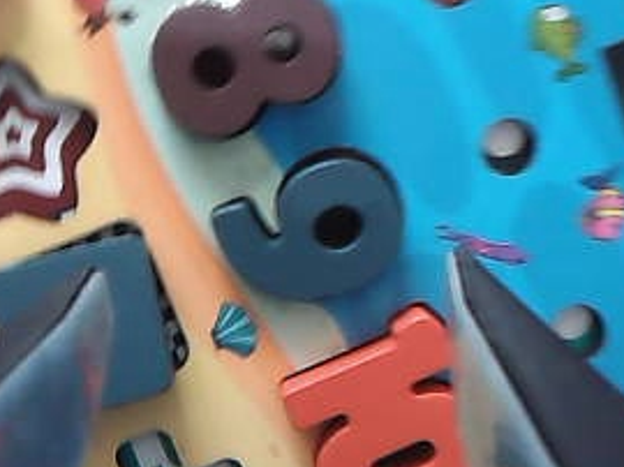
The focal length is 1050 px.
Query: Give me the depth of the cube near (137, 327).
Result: approximately 8.8 in
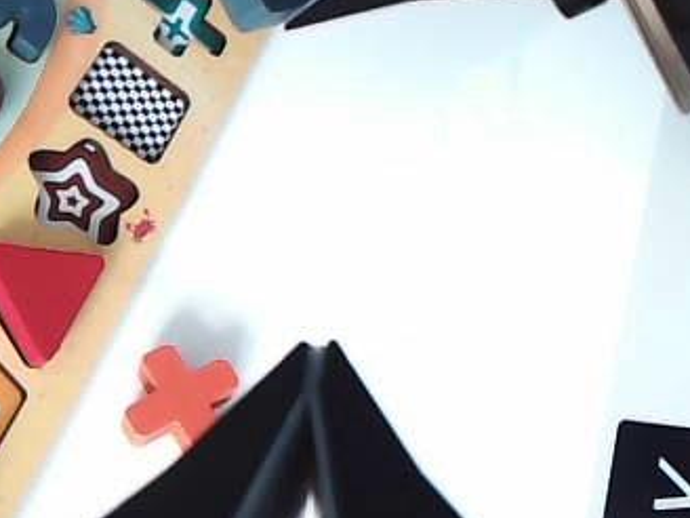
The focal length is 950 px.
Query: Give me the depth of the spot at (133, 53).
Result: approximately 11.6 in
